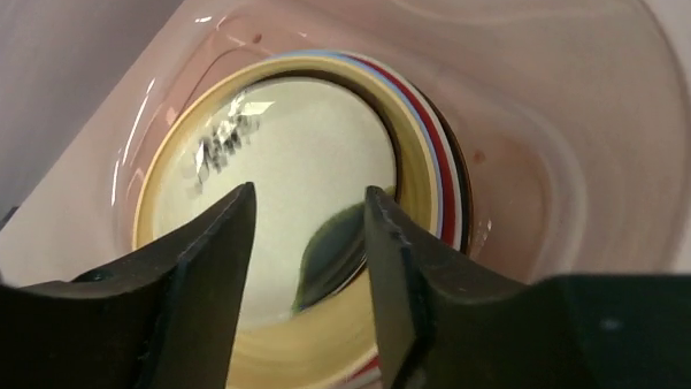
To line the gripper up with the yellow plate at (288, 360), it needs to move 1.5 centimeters to the left.
